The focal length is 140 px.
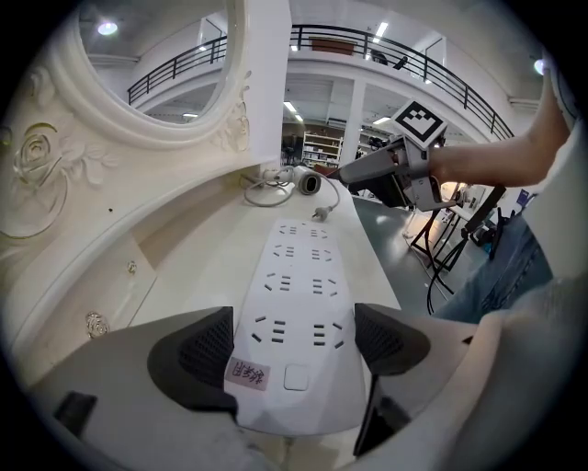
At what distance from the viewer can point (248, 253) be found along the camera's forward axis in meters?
0.184

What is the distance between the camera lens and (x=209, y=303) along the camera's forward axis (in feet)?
0.389

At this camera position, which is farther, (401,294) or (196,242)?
(401,294)

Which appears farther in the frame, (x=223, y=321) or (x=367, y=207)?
(x=367, y=207)

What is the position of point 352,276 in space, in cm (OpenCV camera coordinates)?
(7.0, 5.0, 15.9)

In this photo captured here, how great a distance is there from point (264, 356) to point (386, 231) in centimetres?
237.6

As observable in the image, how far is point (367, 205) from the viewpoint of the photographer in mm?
2892

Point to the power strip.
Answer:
(299, 275)

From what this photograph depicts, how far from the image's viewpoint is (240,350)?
2.72 inches

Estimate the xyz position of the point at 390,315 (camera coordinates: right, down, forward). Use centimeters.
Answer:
(5.2, 4.4, 6.1)

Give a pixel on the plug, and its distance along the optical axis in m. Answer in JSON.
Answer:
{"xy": [320, 212], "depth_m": 0.273}

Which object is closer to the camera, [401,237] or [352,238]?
[352,238]

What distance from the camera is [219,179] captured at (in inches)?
14.03

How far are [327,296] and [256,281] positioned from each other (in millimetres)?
59

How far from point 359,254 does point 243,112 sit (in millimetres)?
569

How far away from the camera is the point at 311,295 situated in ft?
0.344

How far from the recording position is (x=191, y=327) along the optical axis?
0.156 feet

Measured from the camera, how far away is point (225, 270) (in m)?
0.155

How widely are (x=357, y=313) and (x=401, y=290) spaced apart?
55.11 inches
